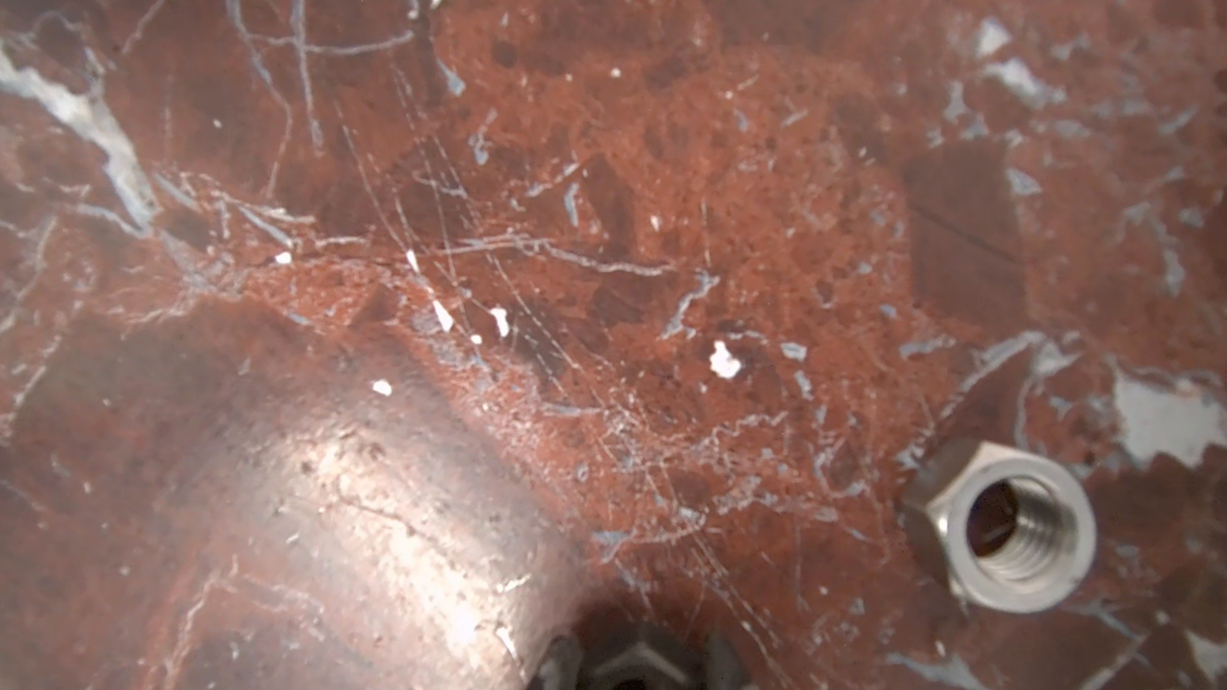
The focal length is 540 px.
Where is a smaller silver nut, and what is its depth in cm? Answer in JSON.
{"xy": [1012, 569], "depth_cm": 8.8}
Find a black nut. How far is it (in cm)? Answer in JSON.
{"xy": [643, 684], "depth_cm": 9.5}
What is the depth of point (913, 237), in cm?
9.7
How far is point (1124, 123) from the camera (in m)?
0.096
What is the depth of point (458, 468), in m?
0.101
